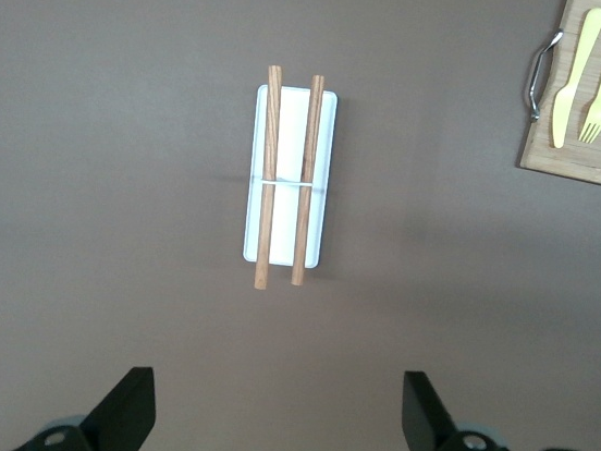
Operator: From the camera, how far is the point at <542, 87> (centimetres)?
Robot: 55.7 centimetres
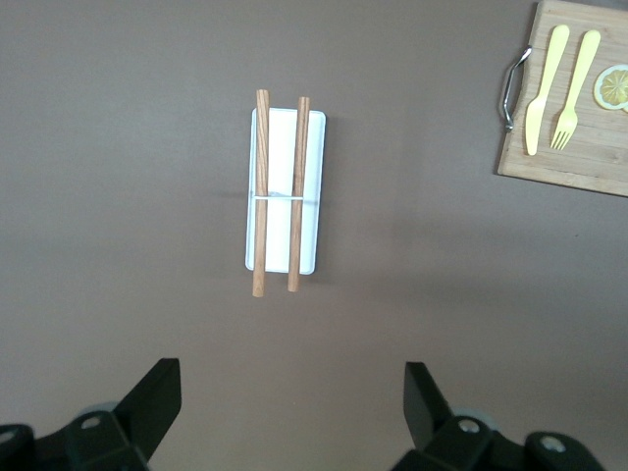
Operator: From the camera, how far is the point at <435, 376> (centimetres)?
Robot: 61.6 centimetres
